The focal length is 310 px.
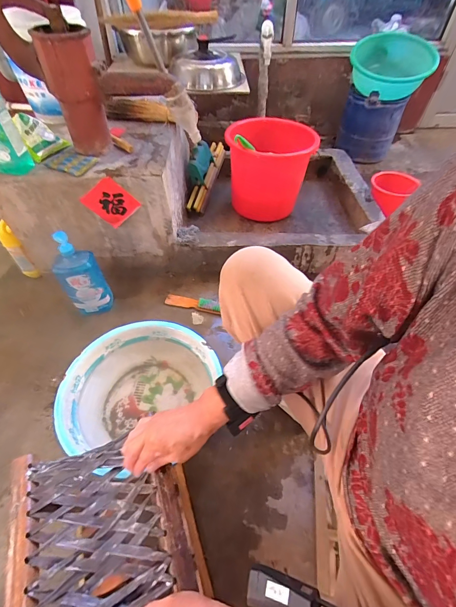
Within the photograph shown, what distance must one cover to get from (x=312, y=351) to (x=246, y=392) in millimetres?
103

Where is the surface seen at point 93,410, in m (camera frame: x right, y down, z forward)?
(-0.325, 0.258, 0.744)

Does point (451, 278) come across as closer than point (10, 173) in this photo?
Yes

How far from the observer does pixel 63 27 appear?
28.47 inches

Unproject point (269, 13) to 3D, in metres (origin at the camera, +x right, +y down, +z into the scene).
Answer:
(0.151, -1.050, 1.111)

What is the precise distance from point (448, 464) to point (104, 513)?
0.430 meters

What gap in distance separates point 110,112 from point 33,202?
45.4 cm

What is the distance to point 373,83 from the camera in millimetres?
1516

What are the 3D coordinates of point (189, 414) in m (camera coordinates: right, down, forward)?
(-0.055, 0.157, 0.434)

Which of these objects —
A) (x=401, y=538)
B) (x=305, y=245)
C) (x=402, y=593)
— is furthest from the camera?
(x=305, y=245)

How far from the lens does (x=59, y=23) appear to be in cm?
71.6

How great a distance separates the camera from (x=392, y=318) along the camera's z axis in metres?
0.269

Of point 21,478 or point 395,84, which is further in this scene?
point 395,84

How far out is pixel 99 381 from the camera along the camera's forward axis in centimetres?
77.6

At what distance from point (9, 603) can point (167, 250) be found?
0.854m

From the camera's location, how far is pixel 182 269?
42.78 inches

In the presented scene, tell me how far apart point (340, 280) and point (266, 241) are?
0.718m

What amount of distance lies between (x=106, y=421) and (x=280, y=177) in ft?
3.158

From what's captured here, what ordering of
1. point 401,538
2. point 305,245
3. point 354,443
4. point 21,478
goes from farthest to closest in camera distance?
point 305,245 → point 21,478 → point 354,443 → point 401,538

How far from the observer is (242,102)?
1.793 m

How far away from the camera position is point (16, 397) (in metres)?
0.810

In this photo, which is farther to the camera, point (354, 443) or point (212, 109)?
point (212, 109)

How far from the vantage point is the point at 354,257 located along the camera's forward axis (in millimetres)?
308
